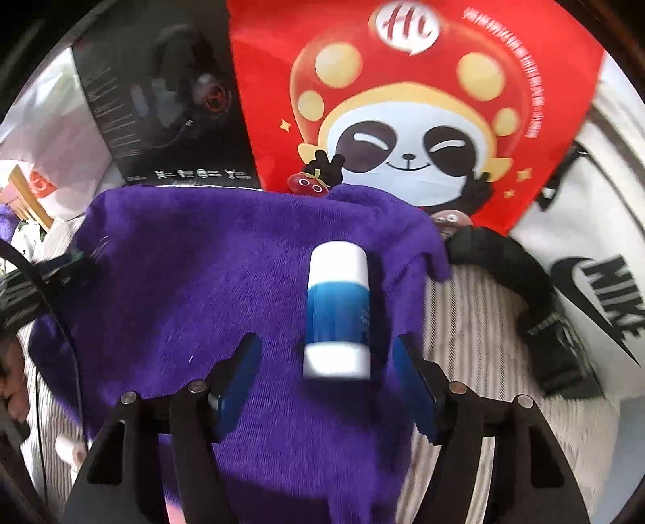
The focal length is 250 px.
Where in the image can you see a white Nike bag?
[597,258]

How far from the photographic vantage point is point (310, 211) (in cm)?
16.2

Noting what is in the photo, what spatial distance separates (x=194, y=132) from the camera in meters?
0.17

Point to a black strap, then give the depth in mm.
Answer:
[532,306], 145 mm

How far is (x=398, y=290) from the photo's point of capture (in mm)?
148

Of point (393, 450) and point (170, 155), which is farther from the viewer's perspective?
point (170, 155)

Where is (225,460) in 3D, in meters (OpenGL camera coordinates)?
(-0.063, -0.114, -0.110)

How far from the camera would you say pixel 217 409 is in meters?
0.06

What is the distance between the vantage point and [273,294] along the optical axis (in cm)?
16.4

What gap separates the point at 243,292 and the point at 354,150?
0.12 metres

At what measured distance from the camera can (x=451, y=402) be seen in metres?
0.07

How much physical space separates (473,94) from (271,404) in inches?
8.46

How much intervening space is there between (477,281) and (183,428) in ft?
0.69

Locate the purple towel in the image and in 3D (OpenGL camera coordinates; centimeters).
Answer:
(202, 290), at (-9.2, -1.2, -16.5)

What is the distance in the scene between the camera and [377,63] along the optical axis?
0.10 m

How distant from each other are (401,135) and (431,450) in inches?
7.79

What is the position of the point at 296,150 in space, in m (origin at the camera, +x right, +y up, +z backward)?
(-0.022, 0.086, -0.155)

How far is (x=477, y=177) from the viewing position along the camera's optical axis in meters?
0.14

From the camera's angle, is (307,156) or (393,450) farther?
(307,156)

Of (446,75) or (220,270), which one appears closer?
(446,75)
